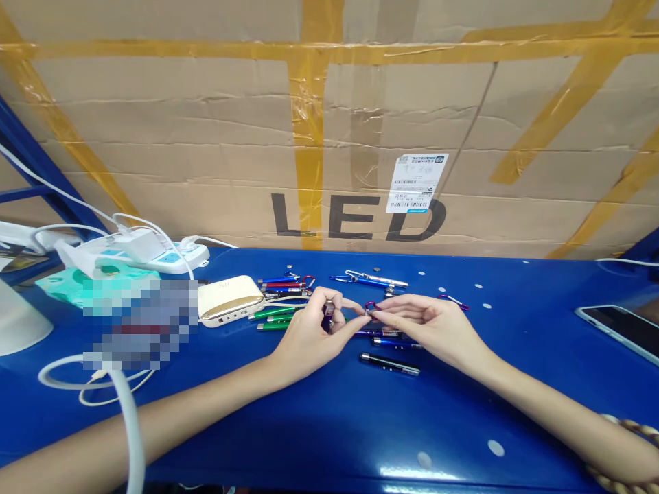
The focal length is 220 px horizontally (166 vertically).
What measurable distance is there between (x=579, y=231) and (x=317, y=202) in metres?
0.52

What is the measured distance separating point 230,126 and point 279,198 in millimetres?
155

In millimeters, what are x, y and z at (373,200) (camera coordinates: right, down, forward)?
(79, -113, 399)

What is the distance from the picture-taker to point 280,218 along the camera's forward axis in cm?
43.8

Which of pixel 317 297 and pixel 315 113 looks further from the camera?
pixel 315 113

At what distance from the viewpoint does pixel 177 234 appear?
467 millimetres

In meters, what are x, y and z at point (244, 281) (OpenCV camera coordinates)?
(-0.133, 0.071, 0.333)

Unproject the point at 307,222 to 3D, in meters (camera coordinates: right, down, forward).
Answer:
(-0.045, -0.067, 0.441)

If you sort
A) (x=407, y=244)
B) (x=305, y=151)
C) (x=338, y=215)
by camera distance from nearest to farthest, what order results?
(x=305, y=151) < (x=338, y=215) < (x=407, y=244)

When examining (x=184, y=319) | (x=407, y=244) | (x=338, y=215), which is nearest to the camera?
(x=184, y=319)

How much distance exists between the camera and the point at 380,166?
1.157 ft

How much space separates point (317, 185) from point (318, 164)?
1.83 inches

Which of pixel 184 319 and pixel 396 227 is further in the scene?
pixel 396 227

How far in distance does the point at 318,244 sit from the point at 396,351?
0.30 m

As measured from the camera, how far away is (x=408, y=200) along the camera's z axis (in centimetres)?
39.8

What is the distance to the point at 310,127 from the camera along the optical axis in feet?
1.03

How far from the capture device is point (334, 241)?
0.47m

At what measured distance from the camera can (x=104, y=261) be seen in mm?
354

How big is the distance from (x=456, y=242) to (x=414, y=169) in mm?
224

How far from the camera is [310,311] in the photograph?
217 mm

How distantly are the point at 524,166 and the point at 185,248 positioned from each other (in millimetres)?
607

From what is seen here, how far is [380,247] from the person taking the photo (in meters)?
0.48

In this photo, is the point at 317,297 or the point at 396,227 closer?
the point at 317,297
